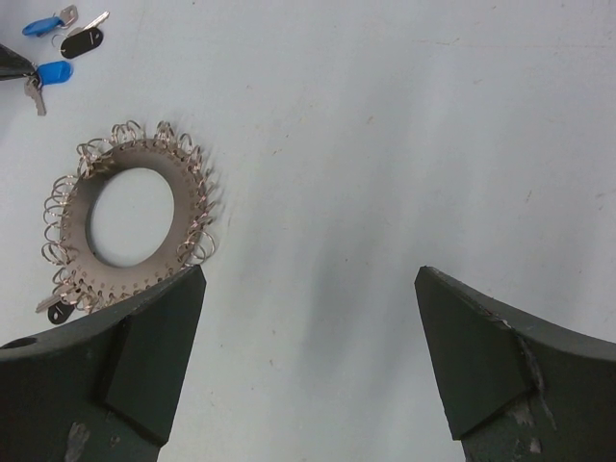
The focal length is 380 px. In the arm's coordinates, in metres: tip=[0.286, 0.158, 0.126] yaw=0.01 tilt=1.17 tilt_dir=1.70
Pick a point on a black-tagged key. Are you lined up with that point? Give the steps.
Black-tagged key: at (89, 38)
Spot straight below the gripper: (356, 299)
Gap right in the picture ≈ -0.253 m
Gap up in the picture ≈ 0.261 m
Picture right, in the arm's axes = (cos(yaw), sin(yaw)) = (cos(0.01), sin(0.01)) = (1.000, 0.010)
Picture up, in the arm's axes = (-sin(yaw), cos(yaw)) = (-0.010, 1.000)
Move = gap right × picture right + gap up × picture up = -0.253 × (1.000, 0.010) + 0.261 × (-0.010, 1.000) = (-0.256, 0.258) m
Target = tip + move = (0.286, 0.158) + (-0.256, 0.258) = (0.030, 0.416) m
Distance to move = √((-0.256)² + 0.258²) = 0.363 m
Lined up (within 0.02 m)? 0.363 ≥ 0.02, so no
